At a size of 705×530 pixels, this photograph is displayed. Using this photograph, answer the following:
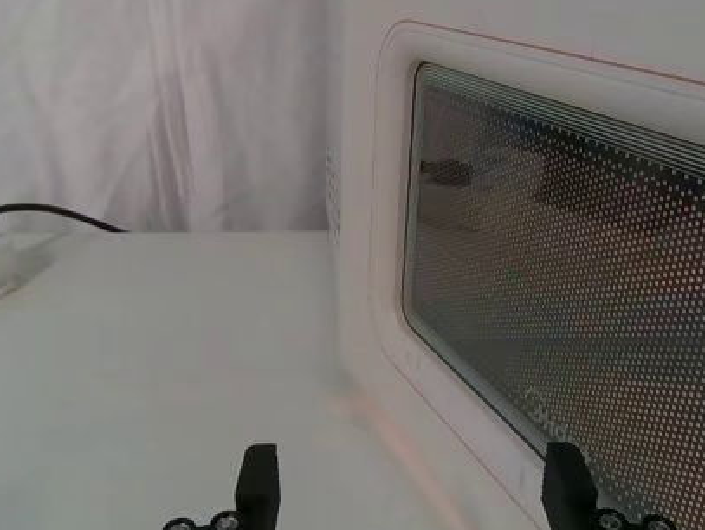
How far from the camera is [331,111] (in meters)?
0.669

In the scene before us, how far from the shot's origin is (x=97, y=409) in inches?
15.38

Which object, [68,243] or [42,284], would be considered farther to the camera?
[68,243]

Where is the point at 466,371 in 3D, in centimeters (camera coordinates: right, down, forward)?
(4.9, 4.5, 29.3)

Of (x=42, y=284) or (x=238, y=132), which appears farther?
(x=238, y=132)

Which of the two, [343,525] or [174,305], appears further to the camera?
[174,305]

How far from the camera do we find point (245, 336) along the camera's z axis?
0.465 metres

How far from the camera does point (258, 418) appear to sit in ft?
1.262

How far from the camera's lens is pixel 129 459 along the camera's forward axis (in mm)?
353

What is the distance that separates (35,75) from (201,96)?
0.493ft

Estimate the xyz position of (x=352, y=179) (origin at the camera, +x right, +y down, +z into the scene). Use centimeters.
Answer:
(0.0, -4.4, 35.3)

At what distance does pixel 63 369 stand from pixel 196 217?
0.295 m

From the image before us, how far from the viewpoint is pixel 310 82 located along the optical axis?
2.147ft

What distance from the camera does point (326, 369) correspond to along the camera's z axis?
43.0 cm

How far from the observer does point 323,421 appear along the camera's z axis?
38.3 cm

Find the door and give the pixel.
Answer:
[645, 317]

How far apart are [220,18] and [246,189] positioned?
0.167m

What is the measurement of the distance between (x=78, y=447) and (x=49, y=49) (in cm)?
41.1
